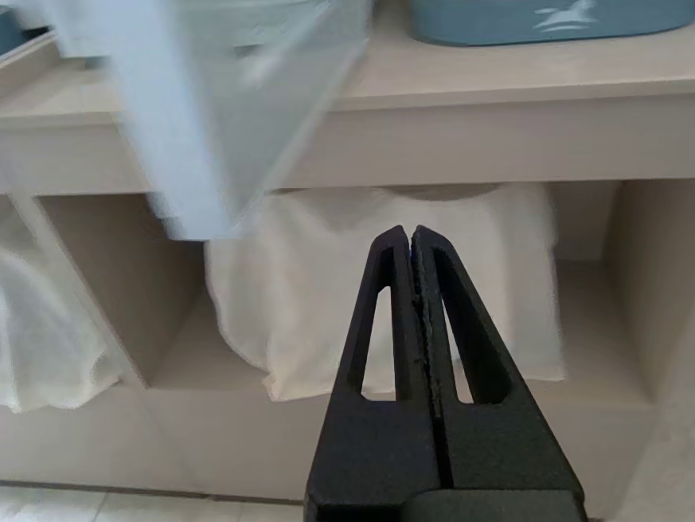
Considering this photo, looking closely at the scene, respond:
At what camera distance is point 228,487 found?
1.075 meters

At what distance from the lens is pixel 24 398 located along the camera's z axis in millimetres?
916

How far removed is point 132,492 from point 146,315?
0.527 meters

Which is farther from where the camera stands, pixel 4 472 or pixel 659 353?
pixel 4 472

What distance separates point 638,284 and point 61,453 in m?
1.150

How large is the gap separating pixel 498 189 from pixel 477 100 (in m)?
0.212

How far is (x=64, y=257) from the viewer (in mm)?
711

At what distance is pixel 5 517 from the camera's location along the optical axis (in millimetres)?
1166

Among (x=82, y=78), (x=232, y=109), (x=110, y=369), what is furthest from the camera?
(x=110, y=369)

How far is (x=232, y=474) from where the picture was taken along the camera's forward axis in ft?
3.400

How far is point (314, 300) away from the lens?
2.607 ft

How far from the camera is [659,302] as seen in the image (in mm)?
733

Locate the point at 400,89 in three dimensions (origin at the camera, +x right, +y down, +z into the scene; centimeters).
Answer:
(5.0, -16.4, 49.5)

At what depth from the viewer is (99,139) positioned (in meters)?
0.574

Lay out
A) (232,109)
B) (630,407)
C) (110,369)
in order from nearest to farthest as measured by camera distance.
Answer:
(232,109), (630,407), (110,369)

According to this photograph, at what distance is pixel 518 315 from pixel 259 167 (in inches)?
21.85

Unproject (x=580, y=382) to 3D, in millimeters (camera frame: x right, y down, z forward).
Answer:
(366, 189, 790)

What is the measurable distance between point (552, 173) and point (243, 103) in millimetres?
354

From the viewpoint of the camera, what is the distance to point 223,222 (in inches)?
11.30

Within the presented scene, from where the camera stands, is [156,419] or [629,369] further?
[156,419]

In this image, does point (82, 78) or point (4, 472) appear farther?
point (4, 472)

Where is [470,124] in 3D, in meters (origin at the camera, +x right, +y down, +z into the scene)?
(0.121, -0.133, 0.502)

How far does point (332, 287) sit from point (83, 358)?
1.555 ft
